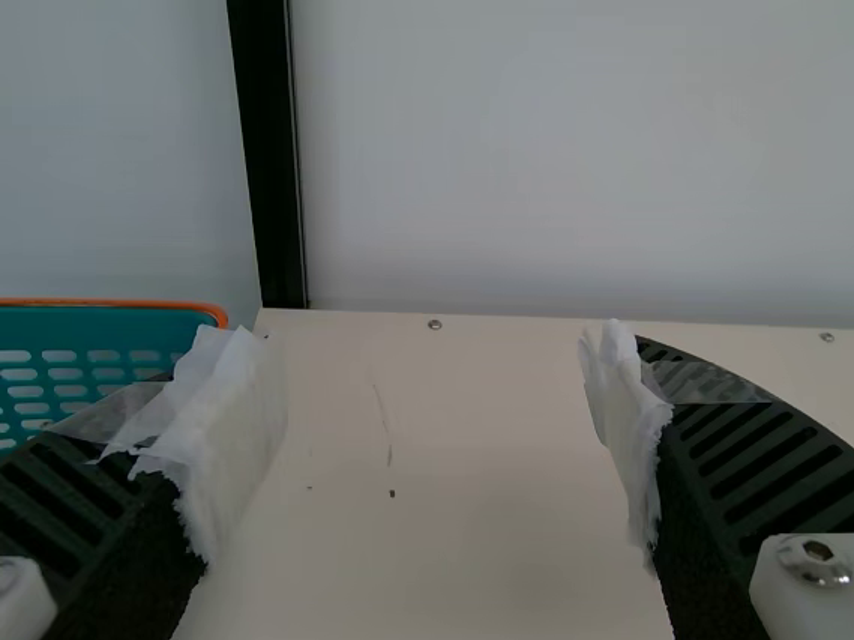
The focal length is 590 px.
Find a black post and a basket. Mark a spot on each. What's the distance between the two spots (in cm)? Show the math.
Black post: at (269, 149), depth ≈ 49.1 cm
Basket: at (134, 335), depth ≈ 48.9 cm
Difference in the image plane ≈ 19.4 cm
Depth difference = 49.1 − 48.9 = 0.2 cm
Total distance = √(difference in the image plane² + depth difference²) = √(19.4² + 0.2²) = 19.4 cm
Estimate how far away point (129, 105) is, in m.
0.500
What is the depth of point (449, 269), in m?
0.624
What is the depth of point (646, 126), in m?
0.548
